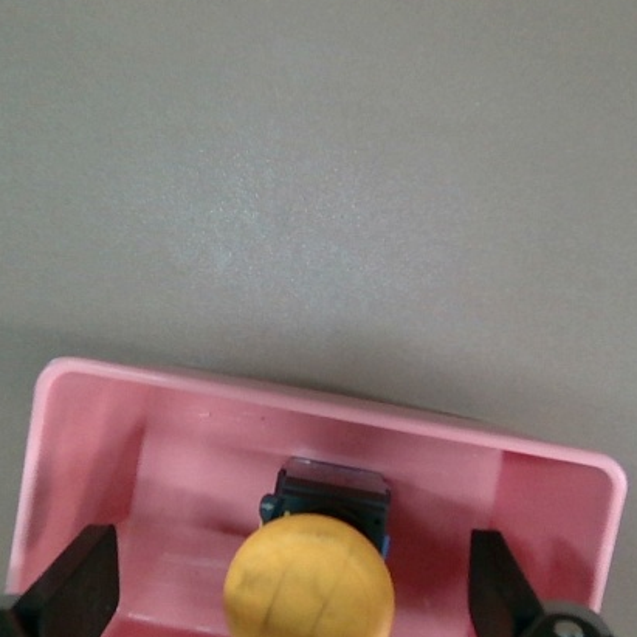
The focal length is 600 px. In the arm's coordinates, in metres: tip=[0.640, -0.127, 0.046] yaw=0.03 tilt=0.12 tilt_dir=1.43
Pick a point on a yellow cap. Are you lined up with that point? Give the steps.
Yellow cap: at (309, 588)
Going straight down, the gripper lands at: (299, 544)
Offset right in the picture ≈ 0.003 m
Offset up in the picture ≈ 0.002 m
Picture right, in the arm's axes = (cos(yaw), sin(yaw)) = (cos(0.03), sin(0.03)) = (1.000, 0.030)
Picture up, in the arm's axes = (-sin(yaw), cos(yaw)) = (-0.030, 1.000)
Move = offset right * picture right + offset up * picture up = 0.003 * (1.000, 0.030) + 0.002 * (-0.030, 1.000) = (0.003, 0.002) m
Goal = tip + move = (0.640, -0.127) + (0.003, 0.002) = (0.643, -0.125) m
Distance to move = sqrt(0.003^2 + 0.002^2) = 0.004 m
Lined up (within 0.02 m)? 0.004 < 0.02, so yes
